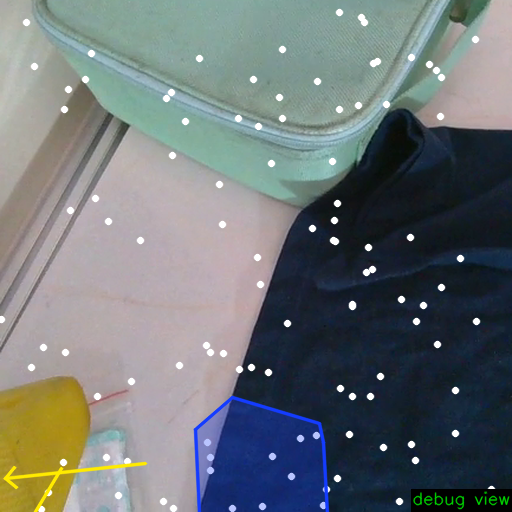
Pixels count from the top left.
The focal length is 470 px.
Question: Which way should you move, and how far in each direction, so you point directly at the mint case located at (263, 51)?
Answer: left 0.029 m / up 0.049 m

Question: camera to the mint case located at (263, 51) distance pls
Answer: around 0.255 m

